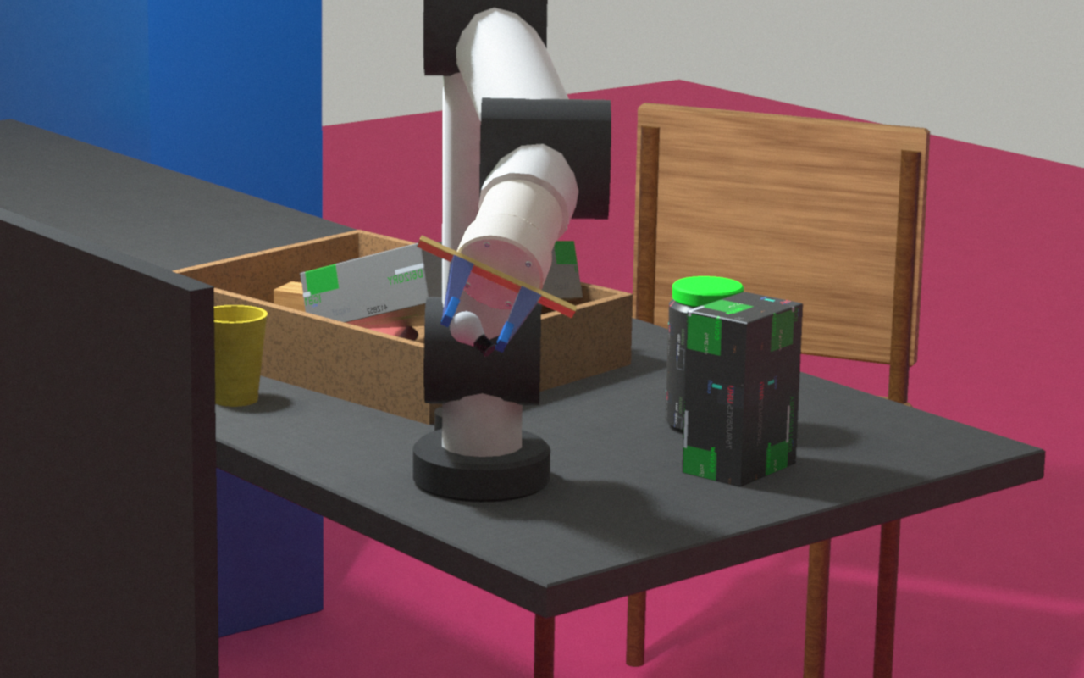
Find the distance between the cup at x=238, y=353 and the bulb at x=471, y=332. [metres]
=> Approx. 0.70 metres
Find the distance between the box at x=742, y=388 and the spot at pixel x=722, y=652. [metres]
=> Approx. 1.80 metres
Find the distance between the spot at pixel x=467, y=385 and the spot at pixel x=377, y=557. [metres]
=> Approx. 2.20 metres
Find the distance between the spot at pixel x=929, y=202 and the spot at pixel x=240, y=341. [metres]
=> Approx. 4.82 metres
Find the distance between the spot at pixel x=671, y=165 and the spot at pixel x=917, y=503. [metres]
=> Approx. 1.50 metres
